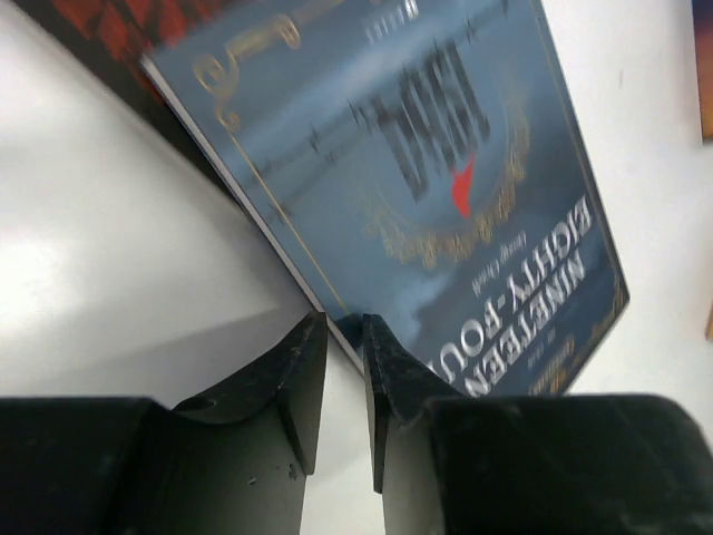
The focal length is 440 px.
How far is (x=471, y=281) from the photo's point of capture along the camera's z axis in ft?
0.560

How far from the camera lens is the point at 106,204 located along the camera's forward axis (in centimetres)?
12.9

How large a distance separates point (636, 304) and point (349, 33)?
0.238 m

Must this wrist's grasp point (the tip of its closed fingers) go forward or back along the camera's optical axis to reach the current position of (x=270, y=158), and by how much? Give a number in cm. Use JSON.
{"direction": "back", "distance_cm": 2.3}

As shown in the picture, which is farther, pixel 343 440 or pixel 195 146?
pixel 343 440

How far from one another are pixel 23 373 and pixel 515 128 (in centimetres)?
18.7

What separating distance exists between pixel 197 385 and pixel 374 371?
80 millimetres

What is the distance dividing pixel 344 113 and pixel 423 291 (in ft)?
0.220

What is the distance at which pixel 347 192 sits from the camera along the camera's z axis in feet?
0.457

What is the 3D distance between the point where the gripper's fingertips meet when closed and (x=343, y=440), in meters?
0.057

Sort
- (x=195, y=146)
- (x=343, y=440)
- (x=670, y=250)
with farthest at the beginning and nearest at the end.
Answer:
1. (x=670, y=250)
2. (x=343, y=440)
3. (x=195, y=146)

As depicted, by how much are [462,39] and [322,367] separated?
0.408ft

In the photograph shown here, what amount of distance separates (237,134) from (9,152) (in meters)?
0.062

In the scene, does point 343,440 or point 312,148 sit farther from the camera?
point 343,440

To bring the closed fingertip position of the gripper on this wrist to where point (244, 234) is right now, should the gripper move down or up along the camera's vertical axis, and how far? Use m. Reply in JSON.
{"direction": "up", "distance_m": 0.030}

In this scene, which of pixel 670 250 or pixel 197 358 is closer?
pixel 197 358

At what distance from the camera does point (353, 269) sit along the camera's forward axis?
14.3 centimetres

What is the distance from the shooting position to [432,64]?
0.488ft

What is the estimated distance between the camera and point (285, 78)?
0.410 ft

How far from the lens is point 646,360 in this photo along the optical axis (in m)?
0.276

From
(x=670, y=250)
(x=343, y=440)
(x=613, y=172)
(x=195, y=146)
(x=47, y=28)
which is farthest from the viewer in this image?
(x=670, y=250)

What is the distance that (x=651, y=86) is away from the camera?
258 mm

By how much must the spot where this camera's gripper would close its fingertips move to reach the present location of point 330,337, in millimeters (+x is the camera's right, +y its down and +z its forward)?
(-5, 8, 18)

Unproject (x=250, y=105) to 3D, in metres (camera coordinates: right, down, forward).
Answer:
(-0.031, -0.047, 0.121)

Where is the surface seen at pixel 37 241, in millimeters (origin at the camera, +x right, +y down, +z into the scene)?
(-91, -9, 122)

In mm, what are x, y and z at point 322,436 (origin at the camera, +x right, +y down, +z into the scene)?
(-15, 64, 170)

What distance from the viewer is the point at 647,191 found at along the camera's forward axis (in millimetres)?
264
